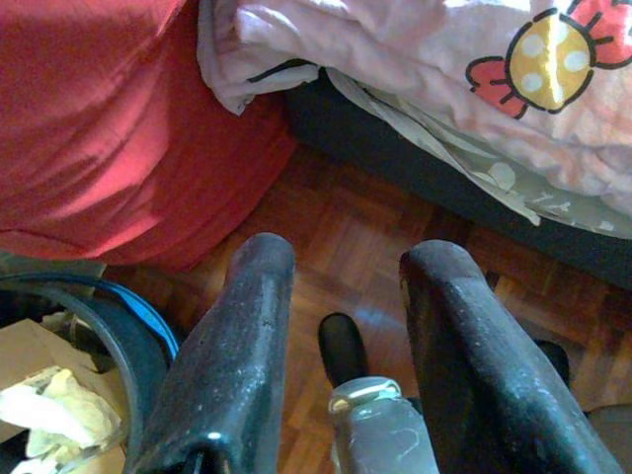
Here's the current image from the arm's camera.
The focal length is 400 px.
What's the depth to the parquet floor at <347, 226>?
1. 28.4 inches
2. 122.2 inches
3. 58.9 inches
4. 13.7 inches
1. 28.4 inches
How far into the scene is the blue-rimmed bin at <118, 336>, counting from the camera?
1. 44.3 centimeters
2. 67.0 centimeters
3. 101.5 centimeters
1. 44.3 centimeters
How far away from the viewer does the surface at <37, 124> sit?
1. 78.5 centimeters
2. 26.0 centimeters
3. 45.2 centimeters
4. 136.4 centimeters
2. 26.0 centimeters
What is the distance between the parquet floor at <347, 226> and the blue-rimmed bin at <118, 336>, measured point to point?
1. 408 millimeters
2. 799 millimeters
1. 408 millimeters
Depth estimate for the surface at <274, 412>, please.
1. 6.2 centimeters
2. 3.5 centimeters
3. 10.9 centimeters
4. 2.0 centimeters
1. 6.2 centimeters
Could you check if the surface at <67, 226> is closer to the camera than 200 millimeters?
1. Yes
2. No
2. No
